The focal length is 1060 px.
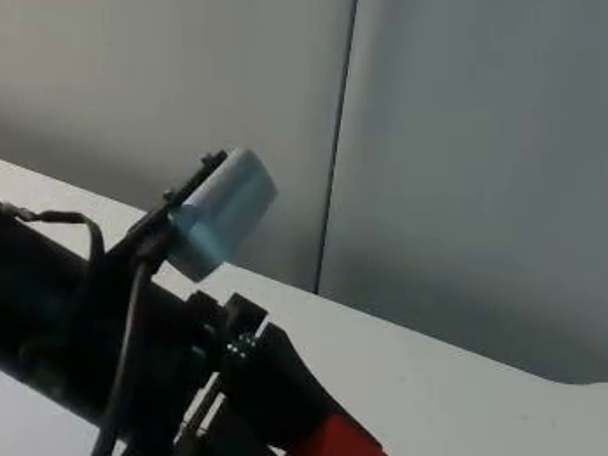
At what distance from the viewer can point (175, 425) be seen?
0.388 meters

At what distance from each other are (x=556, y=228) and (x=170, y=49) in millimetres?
351

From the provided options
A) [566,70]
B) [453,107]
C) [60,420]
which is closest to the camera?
[60,420]

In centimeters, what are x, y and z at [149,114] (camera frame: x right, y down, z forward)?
(-13.7, -10.1, 94.8)

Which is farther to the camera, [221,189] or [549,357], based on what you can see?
[549,357]

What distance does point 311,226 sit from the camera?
3.025 feet

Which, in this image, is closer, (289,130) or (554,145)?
(554,145)

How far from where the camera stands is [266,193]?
0.428 meters

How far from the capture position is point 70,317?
0.391 m

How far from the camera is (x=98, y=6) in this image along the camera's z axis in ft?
3.007

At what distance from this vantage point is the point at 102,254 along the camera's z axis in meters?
0.415

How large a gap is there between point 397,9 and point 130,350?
47.6 cm

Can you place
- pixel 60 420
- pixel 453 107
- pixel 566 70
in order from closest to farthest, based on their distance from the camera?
pixel 60 420 < pixel 566 70 < pixel 453 107

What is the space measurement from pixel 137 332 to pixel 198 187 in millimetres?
66

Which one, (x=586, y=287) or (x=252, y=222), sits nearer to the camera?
(x=252, y=222)

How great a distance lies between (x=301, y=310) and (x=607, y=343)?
242mm

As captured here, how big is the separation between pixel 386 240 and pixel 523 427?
0.207 meters

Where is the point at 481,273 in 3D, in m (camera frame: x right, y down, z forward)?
(0.144, 0.037, 0.864)

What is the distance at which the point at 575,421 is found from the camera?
0.771m

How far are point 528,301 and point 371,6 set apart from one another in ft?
0.870

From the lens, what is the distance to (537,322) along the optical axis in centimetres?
86.2

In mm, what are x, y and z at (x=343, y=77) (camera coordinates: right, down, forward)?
(31, -117, 837)

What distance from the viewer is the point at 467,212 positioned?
0.843 meters
